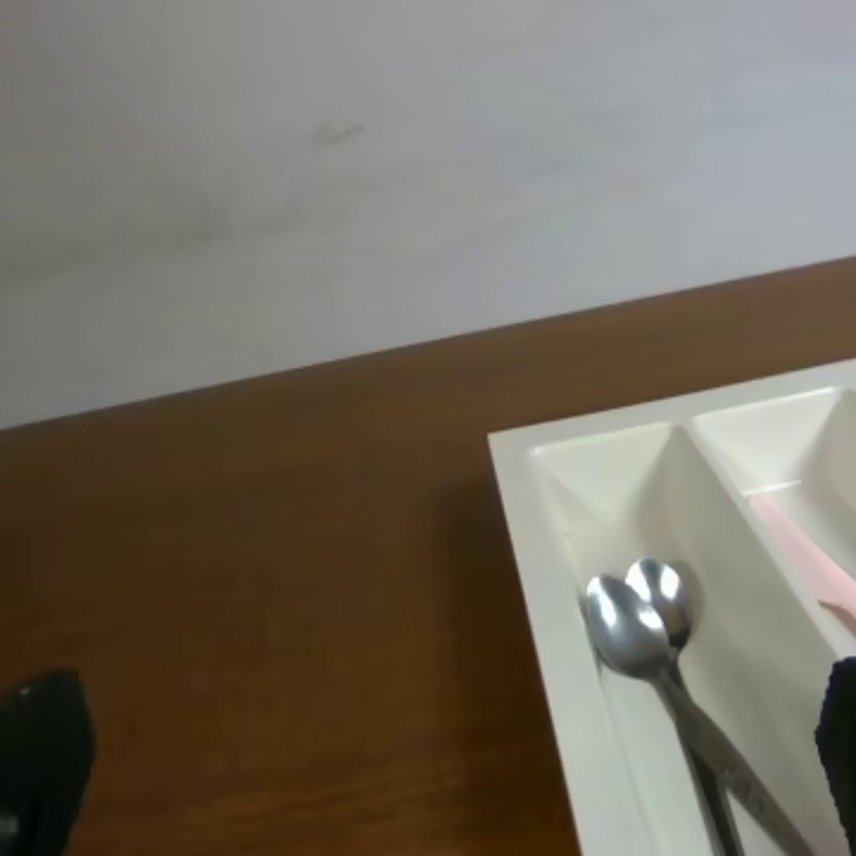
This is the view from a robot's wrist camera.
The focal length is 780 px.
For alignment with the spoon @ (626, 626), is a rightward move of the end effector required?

yes

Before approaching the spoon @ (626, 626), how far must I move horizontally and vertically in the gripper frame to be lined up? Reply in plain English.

To line the gripper up with the spoon @ (626, 626) in its own frame, it should move 66 millimeters right and 132 millimeters down.

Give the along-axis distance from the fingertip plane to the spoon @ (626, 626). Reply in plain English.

The remaining forward travel before the fingers are even with the spoon @ (626, 626) is 169 millimeters.

